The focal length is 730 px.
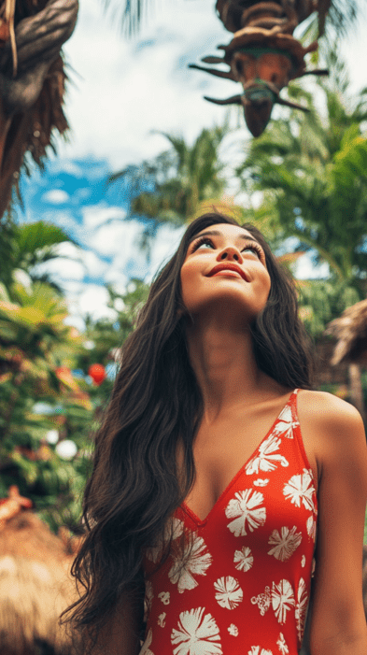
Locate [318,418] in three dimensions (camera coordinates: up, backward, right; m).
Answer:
(-0.17, -1.35, 0.25)

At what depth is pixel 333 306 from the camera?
12104 millimetres

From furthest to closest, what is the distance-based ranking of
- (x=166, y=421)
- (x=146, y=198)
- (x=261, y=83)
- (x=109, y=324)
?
(x=146, y=198) > (x=109, y=324) > (x=261, y=83) > (x=166, y=421)

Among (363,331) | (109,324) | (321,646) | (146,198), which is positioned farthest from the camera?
(146,198)

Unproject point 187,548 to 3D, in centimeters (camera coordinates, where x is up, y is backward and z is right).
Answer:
(-38, -125, 1)

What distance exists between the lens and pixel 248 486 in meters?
1.23

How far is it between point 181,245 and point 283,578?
0.79m

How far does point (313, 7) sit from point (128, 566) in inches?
114

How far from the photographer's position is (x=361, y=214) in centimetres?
1152

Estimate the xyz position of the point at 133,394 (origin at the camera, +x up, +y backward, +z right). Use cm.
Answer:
(-14, -156, -11)

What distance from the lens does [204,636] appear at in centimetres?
117

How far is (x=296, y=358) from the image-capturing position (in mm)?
1546

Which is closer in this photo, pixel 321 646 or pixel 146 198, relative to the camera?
pixel 321 646

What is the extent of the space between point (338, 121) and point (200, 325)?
12551 mm

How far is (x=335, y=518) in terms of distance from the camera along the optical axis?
1.29 meters

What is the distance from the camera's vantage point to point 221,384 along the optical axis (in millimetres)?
1491

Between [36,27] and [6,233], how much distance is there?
279cm

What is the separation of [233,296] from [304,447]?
326 millimetres

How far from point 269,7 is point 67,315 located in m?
6.75

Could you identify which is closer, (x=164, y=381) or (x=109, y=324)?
(x=164, y=381)

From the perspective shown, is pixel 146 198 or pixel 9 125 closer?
pixel 9 125

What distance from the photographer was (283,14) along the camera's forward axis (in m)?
3.13

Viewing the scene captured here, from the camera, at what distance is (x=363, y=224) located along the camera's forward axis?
1162cm
